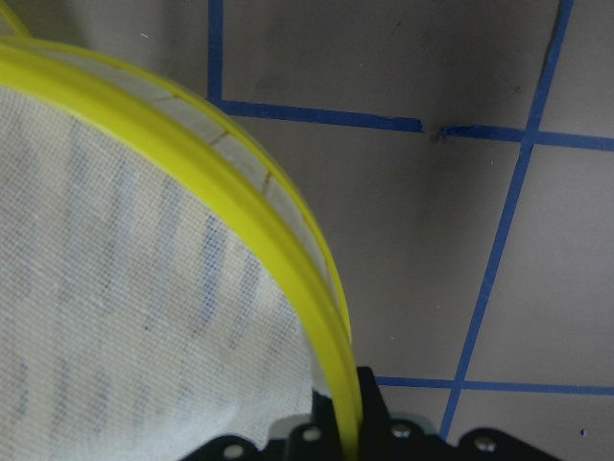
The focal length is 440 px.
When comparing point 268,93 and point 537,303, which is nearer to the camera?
point 268,93

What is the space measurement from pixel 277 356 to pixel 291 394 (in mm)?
15

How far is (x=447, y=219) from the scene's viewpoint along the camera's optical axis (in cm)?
35.9

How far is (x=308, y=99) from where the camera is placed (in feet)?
1.045

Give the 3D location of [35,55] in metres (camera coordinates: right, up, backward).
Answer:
(-0.055, 0.034, -0.088)

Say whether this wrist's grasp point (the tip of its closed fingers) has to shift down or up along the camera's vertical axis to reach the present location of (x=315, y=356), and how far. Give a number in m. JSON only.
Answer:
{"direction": "up", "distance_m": 0.028}

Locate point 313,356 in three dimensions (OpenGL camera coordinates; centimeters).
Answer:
(0.0, -3.2, -11.1)

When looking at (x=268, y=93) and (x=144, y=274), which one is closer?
(x=144, y=274)

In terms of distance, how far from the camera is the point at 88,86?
0.087 m

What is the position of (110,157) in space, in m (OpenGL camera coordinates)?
(-0.056, 0.019, -0.123)

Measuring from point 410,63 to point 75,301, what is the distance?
26.5 cm

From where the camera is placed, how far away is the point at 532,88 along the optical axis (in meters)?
0.322

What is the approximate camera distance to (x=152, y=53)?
303mm

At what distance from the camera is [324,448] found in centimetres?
10.7

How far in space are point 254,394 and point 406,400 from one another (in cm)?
32.6

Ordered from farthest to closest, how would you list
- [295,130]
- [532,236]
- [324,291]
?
[532,236] > [295,130] > [324,291]

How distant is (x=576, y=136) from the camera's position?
1.106 ft

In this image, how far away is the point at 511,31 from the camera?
306mm

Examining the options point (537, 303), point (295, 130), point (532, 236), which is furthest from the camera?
point (537, 303)

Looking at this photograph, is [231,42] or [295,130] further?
[295,130]

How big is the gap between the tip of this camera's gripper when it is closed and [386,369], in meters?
0.272

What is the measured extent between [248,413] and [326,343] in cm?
6.1

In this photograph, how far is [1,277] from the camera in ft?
0.430

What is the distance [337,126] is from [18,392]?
0.825 ft

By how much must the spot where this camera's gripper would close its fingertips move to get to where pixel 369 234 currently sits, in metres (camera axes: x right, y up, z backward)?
(0.036, 0.054, -0.202)

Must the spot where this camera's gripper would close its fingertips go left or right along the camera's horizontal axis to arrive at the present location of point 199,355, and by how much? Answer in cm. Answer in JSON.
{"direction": "left", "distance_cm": 4.7}

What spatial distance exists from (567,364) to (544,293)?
0.089 metres
